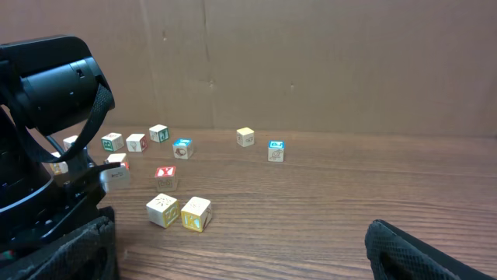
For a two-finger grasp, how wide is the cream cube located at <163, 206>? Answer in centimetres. 4 cm
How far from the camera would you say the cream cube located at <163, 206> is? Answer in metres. 0.34 m
